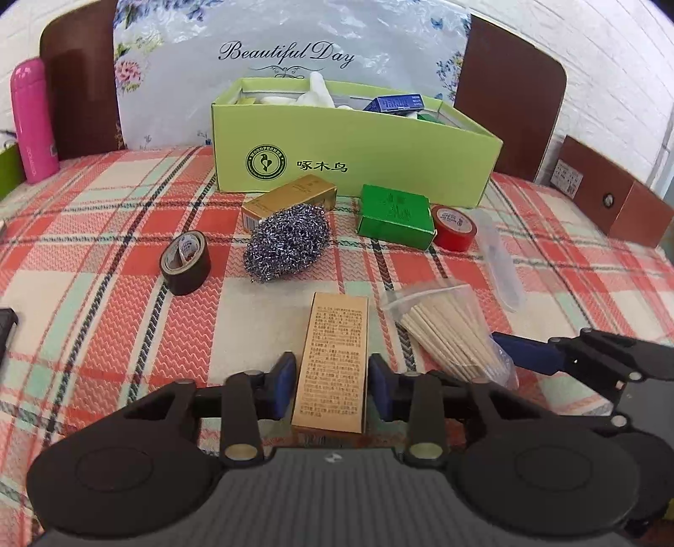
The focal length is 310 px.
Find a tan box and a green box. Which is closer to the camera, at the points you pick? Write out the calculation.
Tan box: at (333, 371), depth ≈ 13.2 cm
Green box: at (265, 145), depth ≈ 24.4 cm
Comparison: 13.2 < 24.4
Closer to the camera: tan box
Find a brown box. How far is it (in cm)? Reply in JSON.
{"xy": [584, 183], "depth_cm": 38.8}
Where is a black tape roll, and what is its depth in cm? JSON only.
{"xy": [183, 264], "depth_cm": 18.7}
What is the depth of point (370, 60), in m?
0.325
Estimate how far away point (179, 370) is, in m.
0.148
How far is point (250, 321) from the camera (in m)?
0.179
